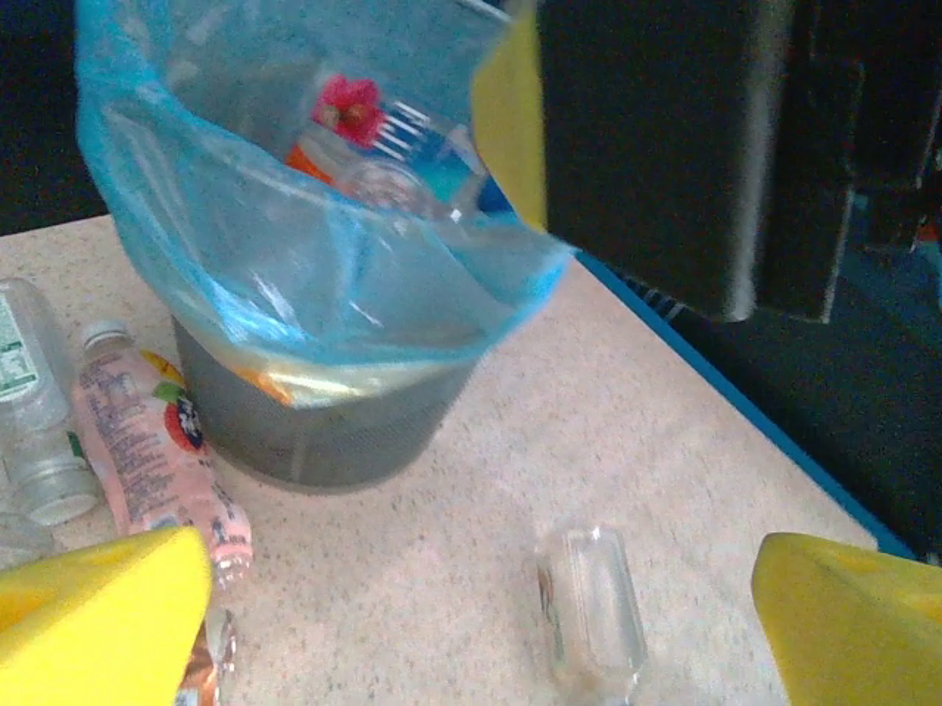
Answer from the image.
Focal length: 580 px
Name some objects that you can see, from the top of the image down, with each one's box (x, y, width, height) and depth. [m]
1. blue plastic bag: [77, 0, 494, 406]; 0.386 m
2. clear plastic bottle: [0, 278, 100, 247]; 0.346 m
3. pink plastic bottle: [72, 321, 180, 266]; 0.356 m
4. gray trash bin: [175, 322, 299, 169]; 0.368 m
5. clear plastic bottle: [537, 525, 111, 181]; 0.380 m

